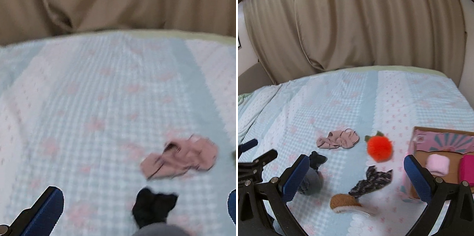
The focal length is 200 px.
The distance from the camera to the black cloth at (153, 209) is 9.7 inches.
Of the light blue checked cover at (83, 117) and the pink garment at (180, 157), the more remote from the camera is the light blue checked cover.
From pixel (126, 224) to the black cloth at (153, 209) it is 1.9 inches.
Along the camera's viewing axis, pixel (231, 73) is 20.9 inches out.
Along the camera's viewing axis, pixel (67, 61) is 24.6 inches out.
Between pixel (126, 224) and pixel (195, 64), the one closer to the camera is pixel (126, 224).
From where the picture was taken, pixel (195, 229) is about 9.3 inches away.
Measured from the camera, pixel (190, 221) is 9.7 inches away.
